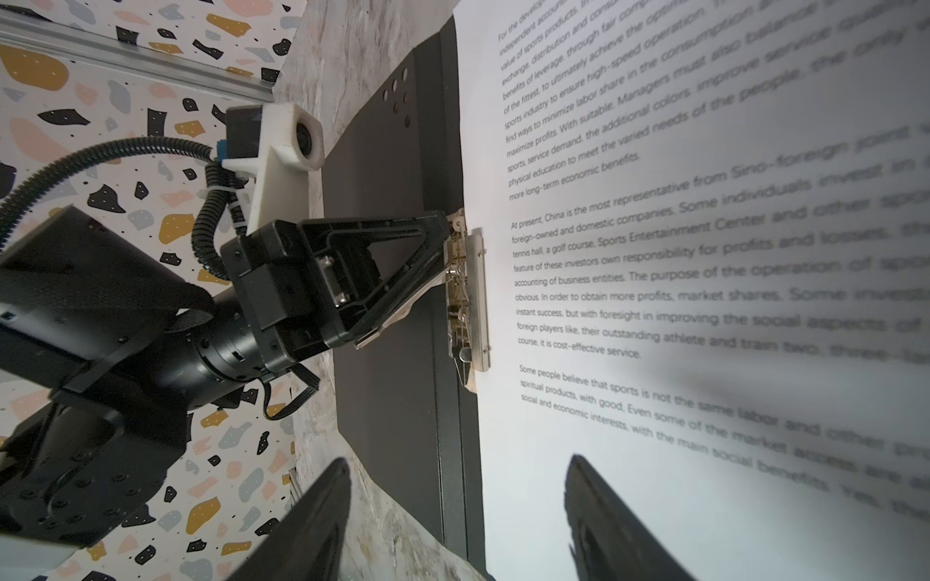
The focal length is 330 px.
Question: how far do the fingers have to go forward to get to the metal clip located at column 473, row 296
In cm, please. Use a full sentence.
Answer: Along where the gripper points, the separation between its tips and the metal clip located at column 473, row 296 is 9.8 centimetres.

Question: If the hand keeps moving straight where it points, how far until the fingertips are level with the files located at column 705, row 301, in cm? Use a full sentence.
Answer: In the gripper's forward direction, the gap from the tips to the files located at column 705, row 301 measures 2.4 centimetres.

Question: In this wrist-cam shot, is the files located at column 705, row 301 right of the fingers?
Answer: Yes

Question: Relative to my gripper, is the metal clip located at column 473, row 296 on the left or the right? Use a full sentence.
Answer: The lateral correction needed for the metal clip located at column 473, row 296 is to the right.

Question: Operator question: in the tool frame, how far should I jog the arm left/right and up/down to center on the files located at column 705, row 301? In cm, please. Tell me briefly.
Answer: You'd move 7.6 centimetres to the right and 3.9 centimetres up.

